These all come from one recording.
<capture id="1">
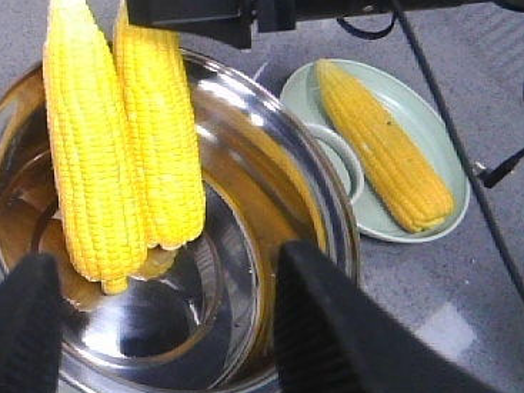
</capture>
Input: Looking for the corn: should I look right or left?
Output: Right.
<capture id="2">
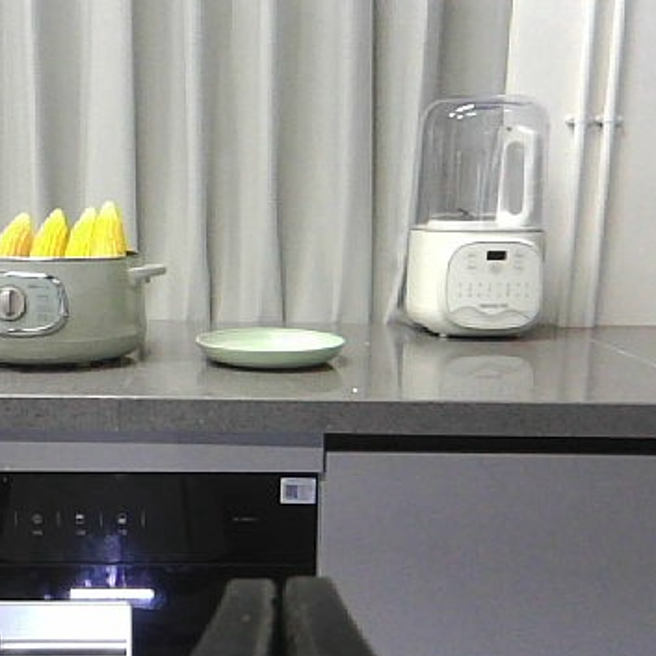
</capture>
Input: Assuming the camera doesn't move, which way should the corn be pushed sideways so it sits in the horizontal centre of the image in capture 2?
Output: Right.
